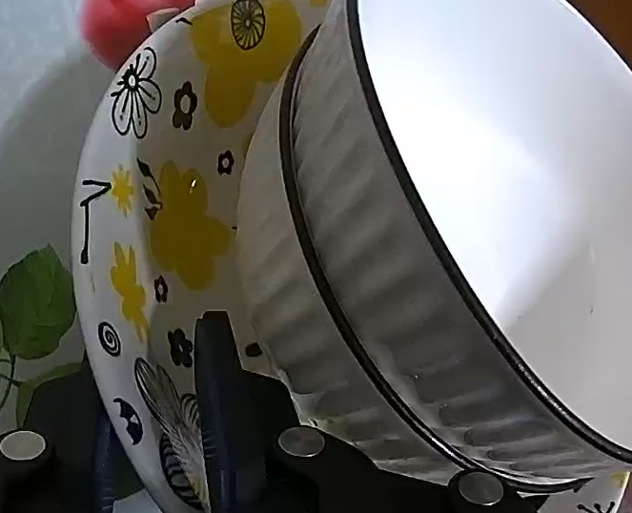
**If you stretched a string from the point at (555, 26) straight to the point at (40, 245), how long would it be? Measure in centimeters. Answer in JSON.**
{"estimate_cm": 14.7}

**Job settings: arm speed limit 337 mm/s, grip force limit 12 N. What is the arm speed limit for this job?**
The arm speed limit is 337 mm/s.

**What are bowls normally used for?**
Holding or serving food

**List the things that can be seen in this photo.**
There are two white ribbed bowls, a flower-patterned dish, dark gripper parts, and a pale surface with green leaf and red designs.

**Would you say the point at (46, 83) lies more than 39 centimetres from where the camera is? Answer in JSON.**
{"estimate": false}

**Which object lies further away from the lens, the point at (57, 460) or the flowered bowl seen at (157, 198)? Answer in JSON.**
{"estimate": "flowered bowl seen at (157, 198)"}

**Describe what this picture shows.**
Two nested white bowls with dark rims and ribbed sides sit against a white dish decorated with yellow and black flowers, with dark gripper parts at the bottom edge.

